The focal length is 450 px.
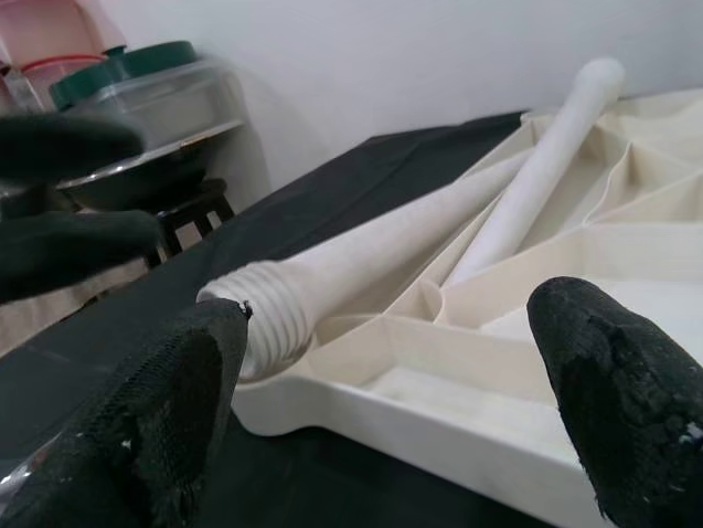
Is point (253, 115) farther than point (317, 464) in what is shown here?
Yes

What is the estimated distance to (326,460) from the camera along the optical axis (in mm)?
203

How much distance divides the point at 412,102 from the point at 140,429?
847 millimetres

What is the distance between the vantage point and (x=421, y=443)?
17.3 cm

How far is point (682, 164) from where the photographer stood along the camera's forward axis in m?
0.305

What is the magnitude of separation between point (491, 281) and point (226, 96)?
0.793 m

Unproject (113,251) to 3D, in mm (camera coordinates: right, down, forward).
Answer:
(-80, -4, 148)

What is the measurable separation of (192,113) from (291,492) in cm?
80.0

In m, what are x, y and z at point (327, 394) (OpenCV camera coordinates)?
(-0.011, 0.057, 0.195)

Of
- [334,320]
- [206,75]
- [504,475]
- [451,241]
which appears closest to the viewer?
[504,475]

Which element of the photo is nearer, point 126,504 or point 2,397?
point 126,504

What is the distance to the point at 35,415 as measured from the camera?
30.7 centimetres

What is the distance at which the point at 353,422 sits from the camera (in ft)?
0.637

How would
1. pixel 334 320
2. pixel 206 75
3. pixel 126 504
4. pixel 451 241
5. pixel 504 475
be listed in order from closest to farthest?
pixel 126 504 → pixel 504 475 → pixel 334 320 → pixel 451 241 → pixel 206 75

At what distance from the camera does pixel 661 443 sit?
61 millimetres

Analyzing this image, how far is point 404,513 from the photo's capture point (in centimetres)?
16.9

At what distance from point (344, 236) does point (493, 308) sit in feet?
0.310

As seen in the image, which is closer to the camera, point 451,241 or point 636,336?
point 636,336

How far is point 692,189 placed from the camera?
0.278 m

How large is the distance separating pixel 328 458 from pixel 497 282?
0.128 m

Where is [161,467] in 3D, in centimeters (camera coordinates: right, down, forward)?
(-2.8, 3.0, 6.5)

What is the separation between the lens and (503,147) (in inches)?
17.66

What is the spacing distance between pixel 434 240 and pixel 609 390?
24.5 centimetres
